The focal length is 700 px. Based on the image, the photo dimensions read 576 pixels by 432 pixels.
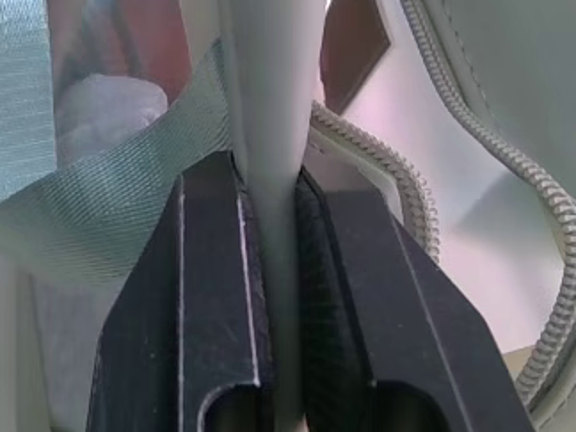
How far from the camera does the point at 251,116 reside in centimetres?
8.6

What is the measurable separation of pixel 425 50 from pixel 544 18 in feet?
0.069

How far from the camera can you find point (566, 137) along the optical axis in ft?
0.400

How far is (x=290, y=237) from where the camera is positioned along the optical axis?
81 mm

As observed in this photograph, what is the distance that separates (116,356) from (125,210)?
5.2 cm

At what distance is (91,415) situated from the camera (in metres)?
0.061

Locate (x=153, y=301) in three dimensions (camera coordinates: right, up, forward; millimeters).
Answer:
(-13, -8, 66)

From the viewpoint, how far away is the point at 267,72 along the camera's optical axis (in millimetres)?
88

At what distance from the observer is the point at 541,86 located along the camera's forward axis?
0.126 metres

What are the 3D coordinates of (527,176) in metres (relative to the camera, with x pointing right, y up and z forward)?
(0.037, 0.006, 0.115)

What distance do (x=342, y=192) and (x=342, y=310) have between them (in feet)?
0.056

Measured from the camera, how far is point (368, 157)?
0.339 feet

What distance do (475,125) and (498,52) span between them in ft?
0.053

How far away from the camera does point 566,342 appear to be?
0.318 ft

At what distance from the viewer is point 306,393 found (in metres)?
0.074

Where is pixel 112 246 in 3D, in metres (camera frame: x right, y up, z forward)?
(-0.029, -0.005, 0.116)

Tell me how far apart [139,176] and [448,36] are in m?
0.063
